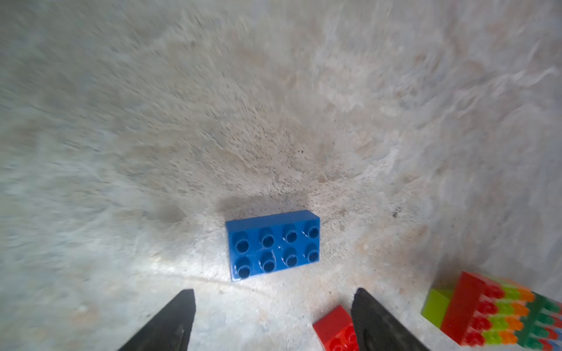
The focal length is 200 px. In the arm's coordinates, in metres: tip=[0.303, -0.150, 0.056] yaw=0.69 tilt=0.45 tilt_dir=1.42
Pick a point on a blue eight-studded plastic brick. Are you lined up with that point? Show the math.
Blue eight-studded plastic brick: pixel (274, 246)
Where the gripper would land: (259, 266)
Gap right in the picture ≈ 0.010 m
Gap up in the picture ≈ 0.010 m
Picture right, in the arm's axes = (cos(yaw), sin(yaw)) = (cos(0.69), sin(0.69)) = (0.771, 0.637)
Picture up, in the arm's axes = (-sin(yaw), cos(yaw)) = (-0.637, 0.771)
Move = gap right · picture right + gap up · picture up = 0.010 · (0.771, 0.637) + 0.010 · (-0.637, 0.771) = (0.001, 0.014) m
Target = tip + move = (0.303, -0.150) + (0.001, 0.014) = (0.304, -0.136) m
Distance to move = √(0.001² + 0.014²) = 0.014 m
Lined up (within 0.02 m)? 0.014 < 0.02, so yes
